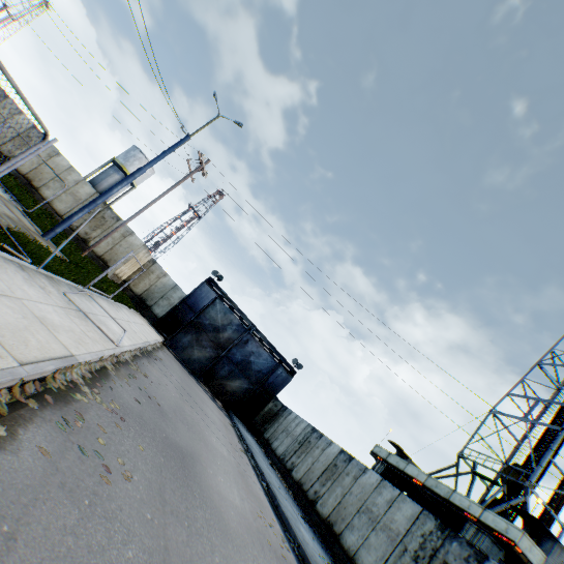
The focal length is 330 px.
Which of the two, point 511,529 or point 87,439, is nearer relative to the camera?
point 87,439

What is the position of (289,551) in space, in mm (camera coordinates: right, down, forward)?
(174, 7042, 8434)

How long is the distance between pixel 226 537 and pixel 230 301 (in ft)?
74.8

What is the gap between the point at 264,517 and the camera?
29.4 ft

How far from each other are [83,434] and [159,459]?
2.02 metres

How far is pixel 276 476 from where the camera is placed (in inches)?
684

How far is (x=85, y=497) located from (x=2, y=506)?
1033 mm

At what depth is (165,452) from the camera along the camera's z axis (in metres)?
6.27

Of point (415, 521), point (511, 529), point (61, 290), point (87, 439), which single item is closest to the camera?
point (87, 439)

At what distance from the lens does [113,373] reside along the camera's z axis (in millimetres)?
7493

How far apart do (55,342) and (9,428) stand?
2490 millimetres

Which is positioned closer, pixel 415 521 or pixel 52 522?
pixel 52 522

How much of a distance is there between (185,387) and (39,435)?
1336cm

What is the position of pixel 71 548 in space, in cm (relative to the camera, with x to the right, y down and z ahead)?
(-174, 222, 259)

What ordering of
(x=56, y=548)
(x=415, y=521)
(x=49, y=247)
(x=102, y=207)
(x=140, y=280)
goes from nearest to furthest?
(x=56, y=548) → (x=415, y=521) → (x=49, y=247) → (x=102, y=207) → (x=140, y=280)

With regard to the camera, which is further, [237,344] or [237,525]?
[237,344]

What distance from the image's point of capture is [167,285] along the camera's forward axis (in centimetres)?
2635

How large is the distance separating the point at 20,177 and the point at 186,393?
19.2 meters

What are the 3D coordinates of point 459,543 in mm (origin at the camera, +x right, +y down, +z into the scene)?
(5088, 7544, 9521)

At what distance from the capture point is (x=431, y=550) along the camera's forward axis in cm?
990

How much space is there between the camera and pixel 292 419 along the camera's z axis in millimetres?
23886

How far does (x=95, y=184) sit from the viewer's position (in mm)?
39738

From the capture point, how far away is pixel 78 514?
296cm
